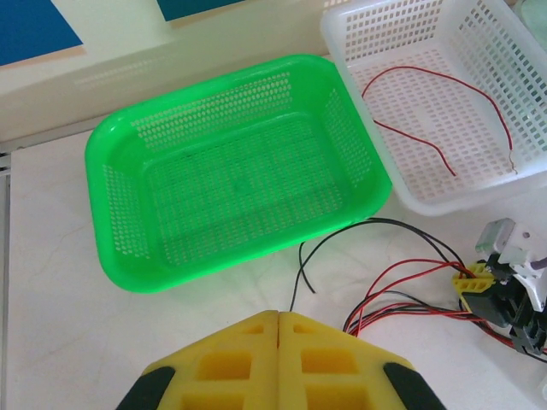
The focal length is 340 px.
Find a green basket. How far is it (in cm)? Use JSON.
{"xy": [226, 170], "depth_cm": 53.3}
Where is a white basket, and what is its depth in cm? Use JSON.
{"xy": [472, 40], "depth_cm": 53.1}
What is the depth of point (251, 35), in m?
0.549
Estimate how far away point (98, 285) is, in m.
0.488
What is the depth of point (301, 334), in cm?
7.8
